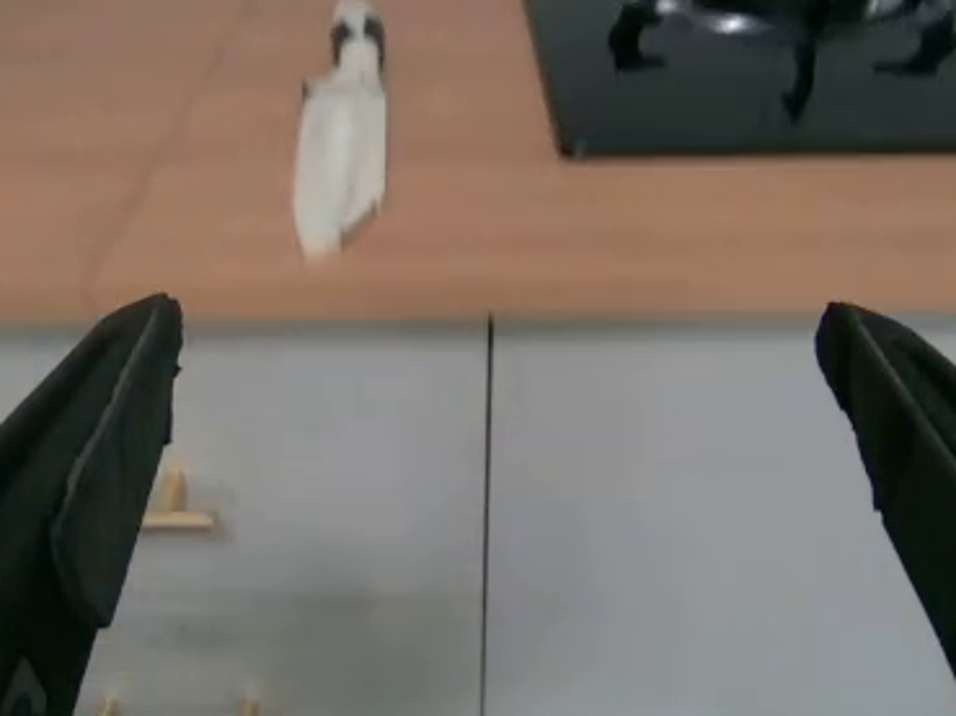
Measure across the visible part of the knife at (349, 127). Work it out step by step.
True size ≈ 4.2 cm
Edges: (298, 127), (386, 127)
Size in pixels = 386 - 298 = 88 px
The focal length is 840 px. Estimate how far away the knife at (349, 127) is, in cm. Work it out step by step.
Distance from the camera = focal length · true size / size in pixels = 840 · 4.2 / 88 = 40.1 cm
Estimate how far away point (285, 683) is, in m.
0.570
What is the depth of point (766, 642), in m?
0.560
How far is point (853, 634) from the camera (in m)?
0.558
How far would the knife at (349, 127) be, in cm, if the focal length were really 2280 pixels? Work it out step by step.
Distance from the camera = focal length · true size / size in pixels = 2280 · 4.2 / 88 = 108.8 cm
